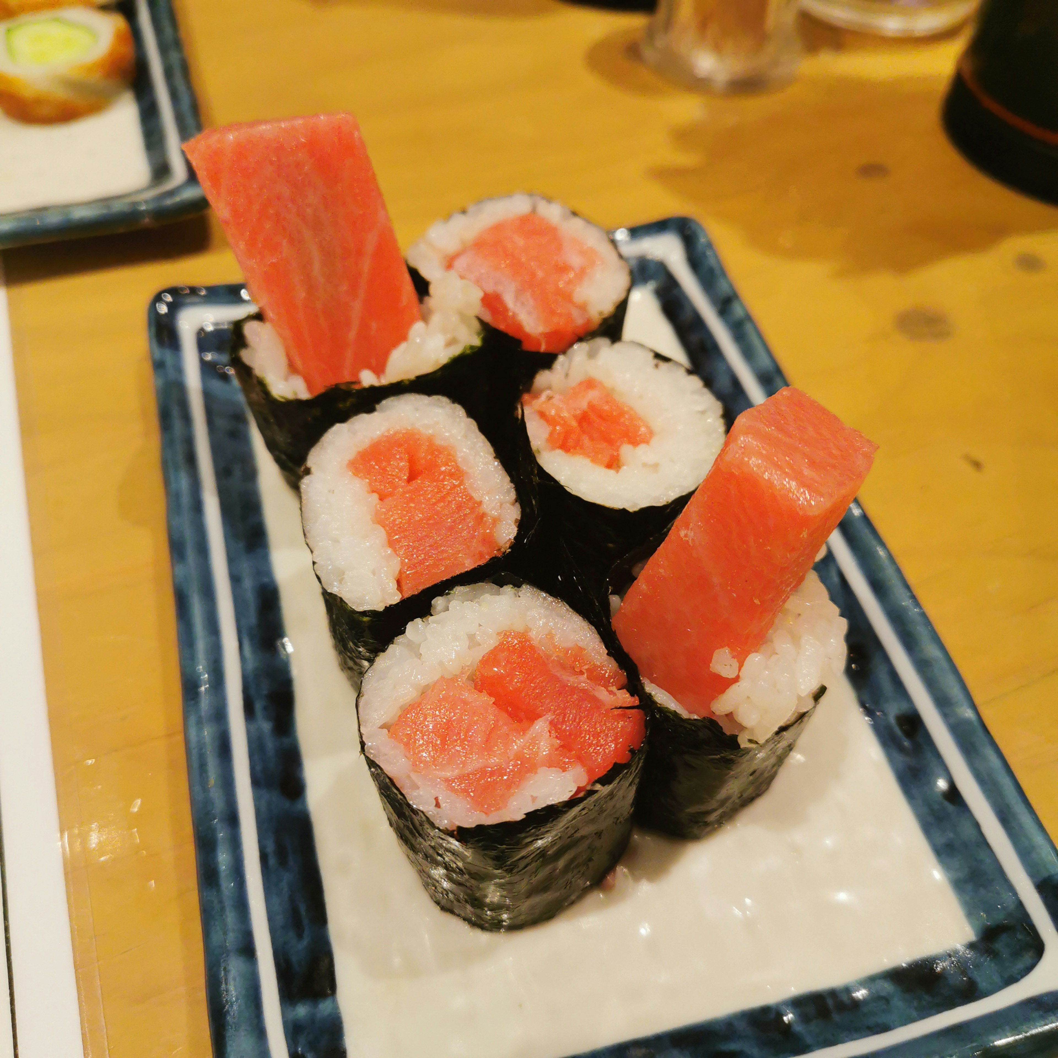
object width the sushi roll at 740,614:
24 mm
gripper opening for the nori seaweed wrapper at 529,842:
32 mm
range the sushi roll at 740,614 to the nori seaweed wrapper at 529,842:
34 mm
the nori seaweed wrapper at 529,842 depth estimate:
136 mm
